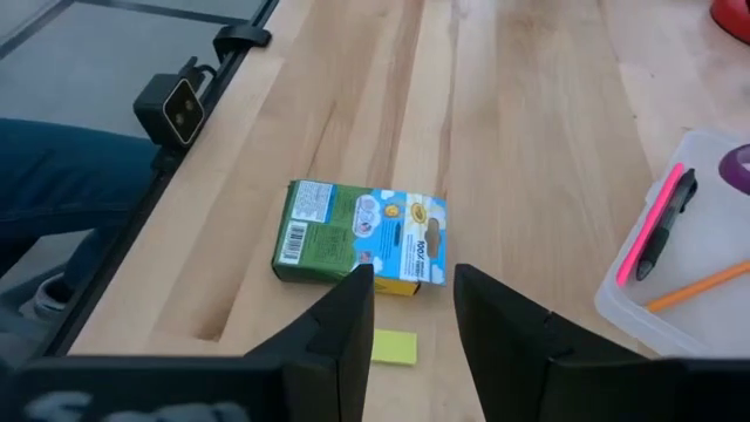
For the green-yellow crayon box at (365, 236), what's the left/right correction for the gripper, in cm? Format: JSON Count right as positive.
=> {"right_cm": -1.9}
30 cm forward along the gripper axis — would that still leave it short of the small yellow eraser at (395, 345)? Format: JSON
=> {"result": false}
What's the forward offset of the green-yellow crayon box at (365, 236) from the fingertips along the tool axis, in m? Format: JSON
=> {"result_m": 0.147}
